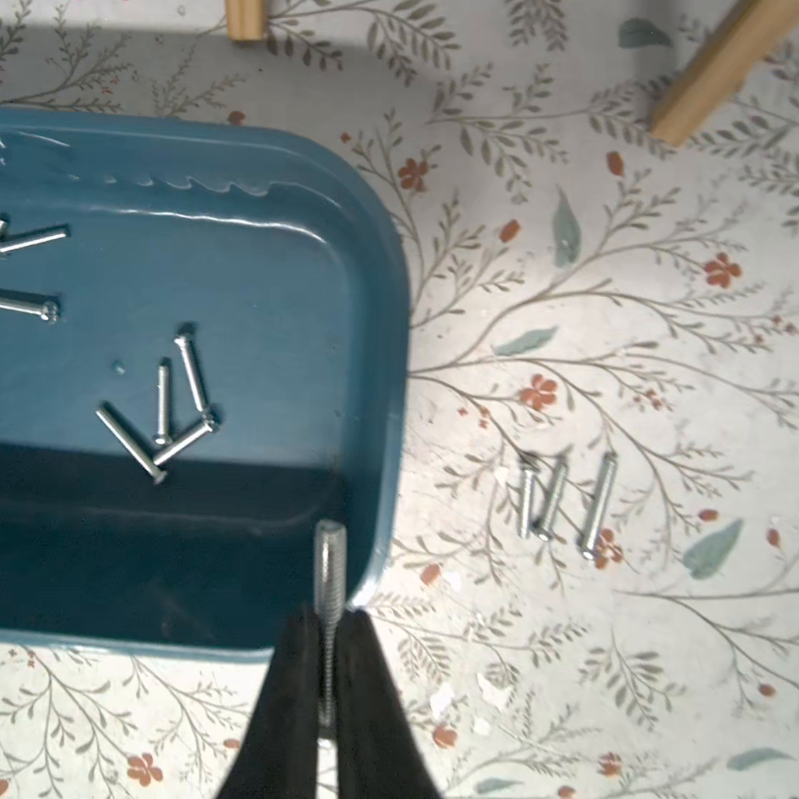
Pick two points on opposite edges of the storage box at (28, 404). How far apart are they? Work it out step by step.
Real size ≈ 16.3 cm
Opposite edges: (10, 637), (52, 114)
Size in the image = sqrt((52 - 10)^2 + (637 - 114)^2) = 525 px
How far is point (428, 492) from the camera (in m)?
0.23
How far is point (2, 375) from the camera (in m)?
0.22
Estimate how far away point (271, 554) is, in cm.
22.3
